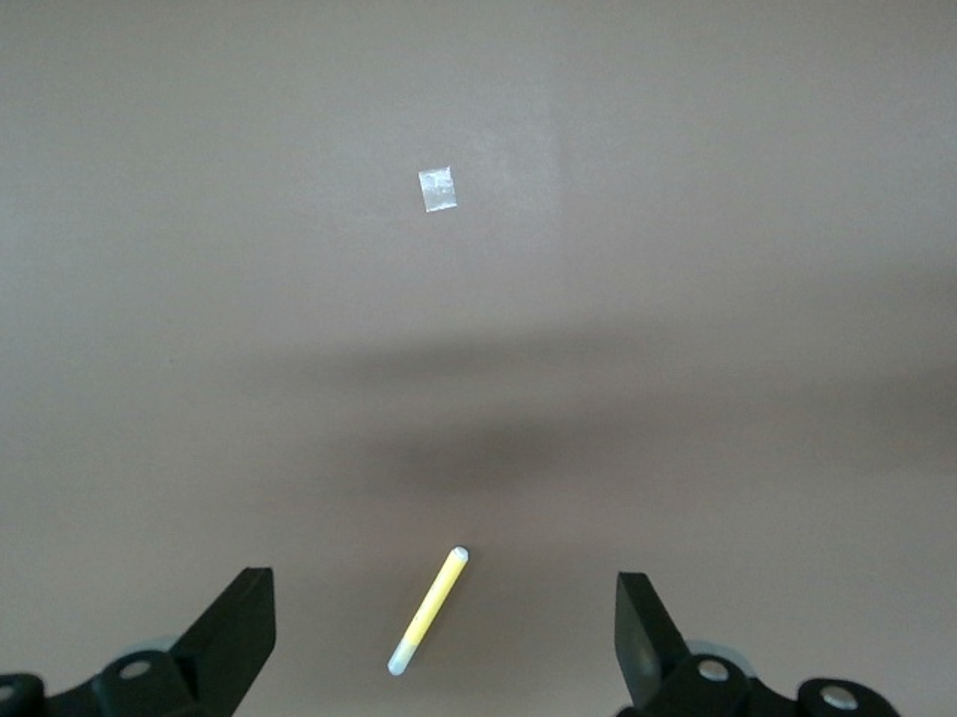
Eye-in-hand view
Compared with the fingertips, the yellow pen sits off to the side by 3.6 centimetres left.
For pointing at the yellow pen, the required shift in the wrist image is down.
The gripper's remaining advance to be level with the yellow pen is 33.1 centimetres.
